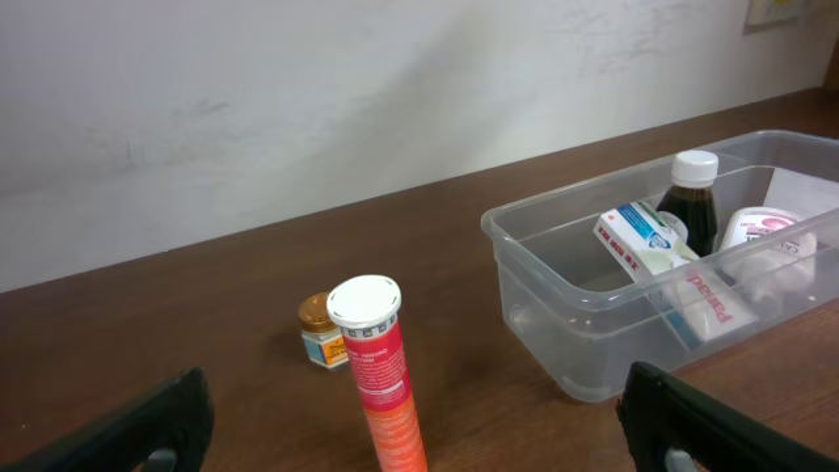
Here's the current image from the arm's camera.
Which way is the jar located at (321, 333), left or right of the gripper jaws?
left

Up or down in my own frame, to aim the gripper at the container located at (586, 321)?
down

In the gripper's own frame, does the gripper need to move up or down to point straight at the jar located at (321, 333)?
down

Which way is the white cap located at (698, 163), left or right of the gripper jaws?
right

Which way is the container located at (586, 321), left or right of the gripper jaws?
right

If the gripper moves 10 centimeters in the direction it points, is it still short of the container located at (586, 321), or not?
yep

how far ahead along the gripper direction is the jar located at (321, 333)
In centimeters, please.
approx. 19.4 centimeters

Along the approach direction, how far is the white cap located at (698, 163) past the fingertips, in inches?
approx. 9.7 inches

